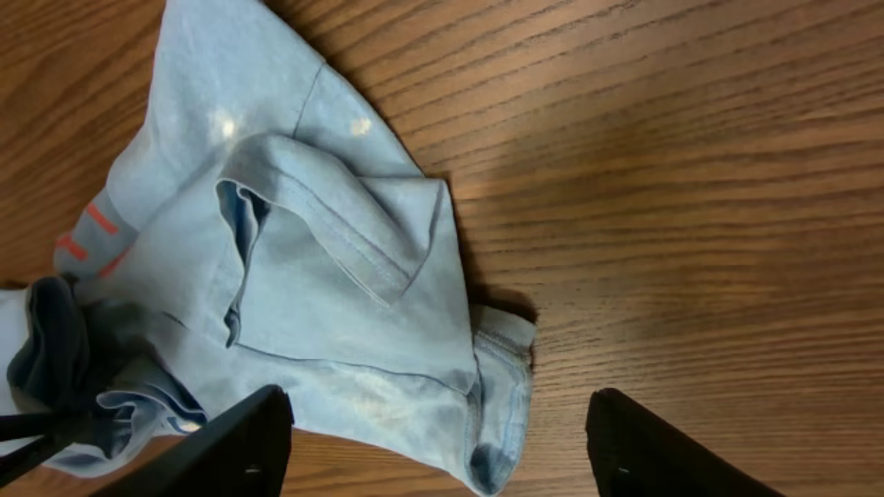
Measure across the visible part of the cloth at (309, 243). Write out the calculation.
True size ≈ 22.4 cm
Edges: (118, 156), (529, 344)
Size in pixels = √((529 - 118)² + (344 - 156)²) = 452 px
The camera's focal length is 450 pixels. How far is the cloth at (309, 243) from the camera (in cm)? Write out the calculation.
Depth = focal length × true size / size in pixels = 450 × 22.4 / 452 = 22.3 cm
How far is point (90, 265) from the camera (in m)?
0.267
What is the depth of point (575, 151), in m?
0.186
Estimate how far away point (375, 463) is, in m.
0.278
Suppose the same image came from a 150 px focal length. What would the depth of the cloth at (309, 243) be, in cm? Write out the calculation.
Depth = focal length × true size / size in pixels = 150 × 22.4 / 452 = 7.4 cm
